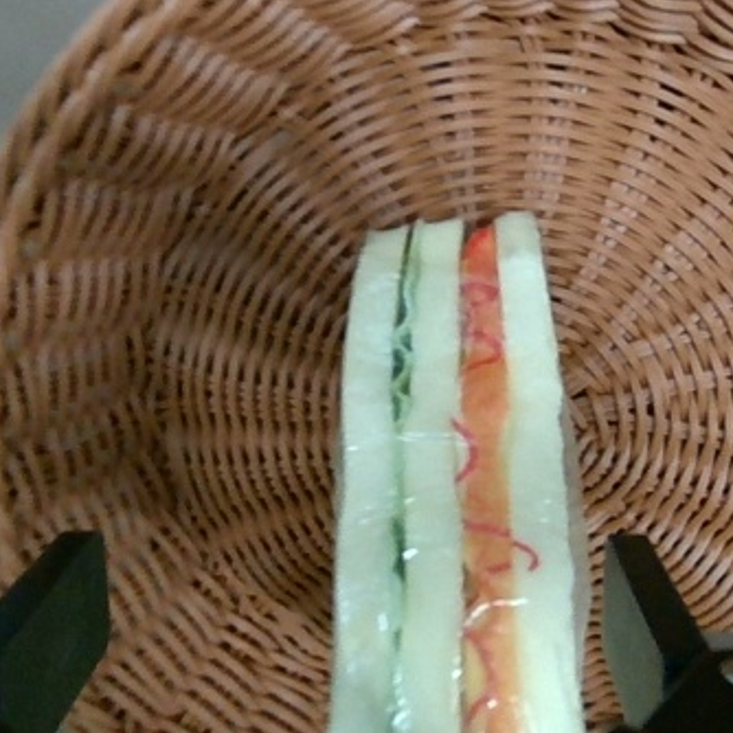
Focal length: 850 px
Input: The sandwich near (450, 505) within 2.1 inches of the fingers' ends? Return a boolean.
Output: true
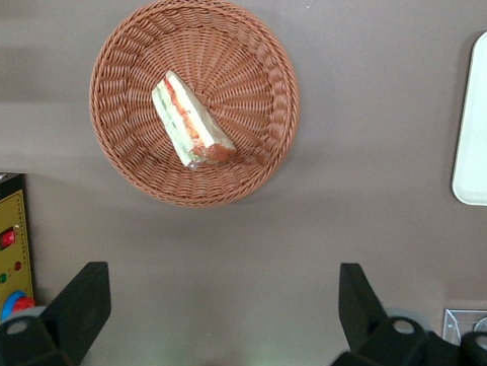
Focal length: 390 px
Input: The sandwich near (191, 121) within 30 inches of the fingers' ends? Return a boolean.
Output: true
